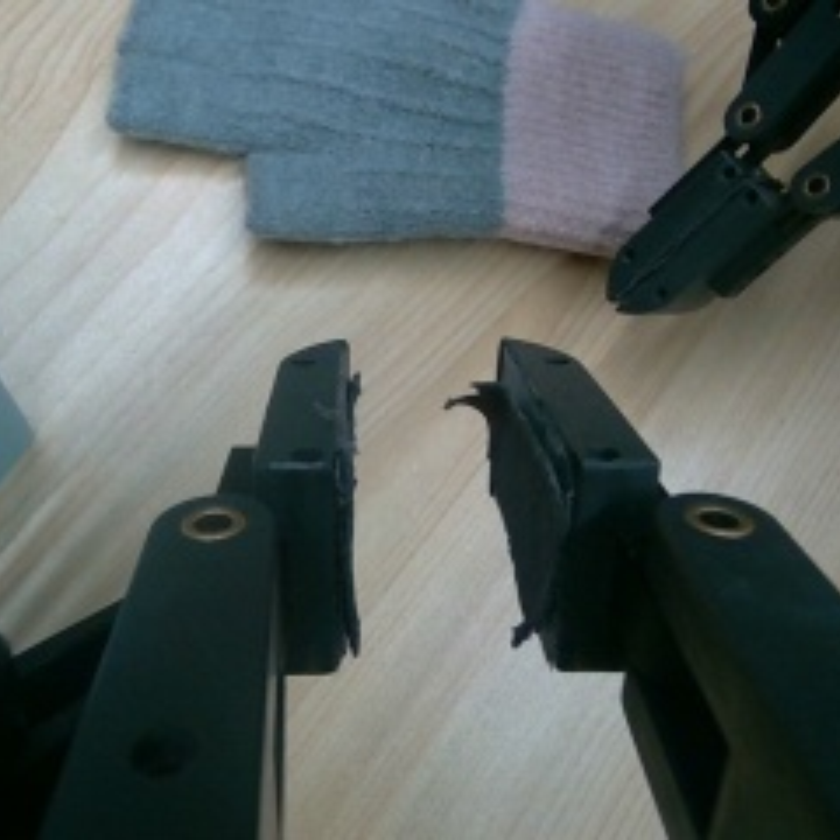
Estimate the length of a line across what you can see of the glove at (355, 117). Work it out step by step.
Actual size: about 15.5 cm
Endpoints: (110, 106), (676, 132)
Size in pixels = sqrt((676 - 110)^2 + (132 - 106)^2) = 567 px
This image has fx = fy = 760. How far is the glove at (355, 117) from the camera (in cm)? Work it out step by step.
Distance = focal length * actual size / size in pixels = 760 * 15.5 / 567 = 20.8 cm
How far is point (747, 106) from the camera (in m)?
0.161
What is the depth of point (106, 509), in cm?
17.0
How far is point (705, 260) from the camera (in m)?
0.168
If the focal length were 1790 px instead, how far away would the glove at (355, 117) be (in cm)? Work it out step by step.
Distance = focal length * actual size / size in pixels = 1790 * 15.5 / 567 = 48.9 cm
